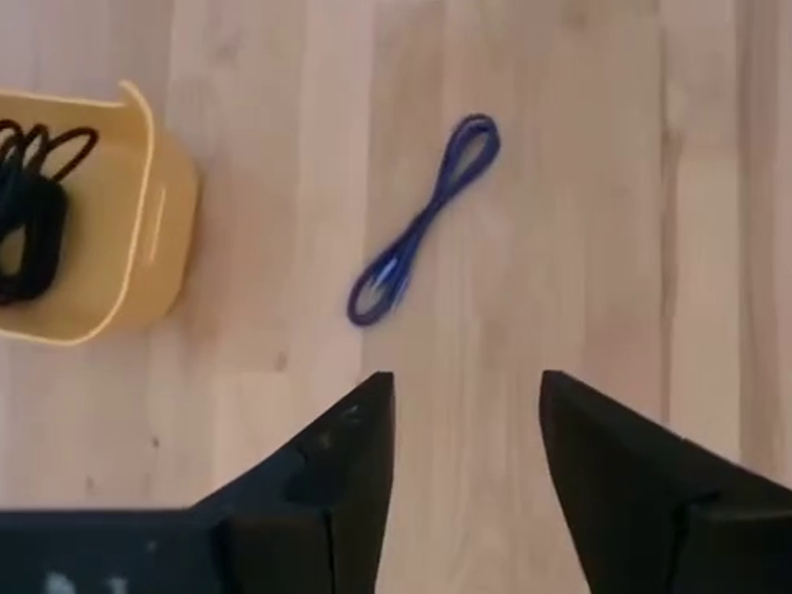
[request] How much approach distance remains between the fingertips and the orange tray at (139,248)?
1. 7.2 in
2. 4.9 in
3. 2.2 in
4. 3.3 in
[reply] 1
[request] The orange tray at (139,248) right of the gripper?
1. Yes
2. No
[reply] 2
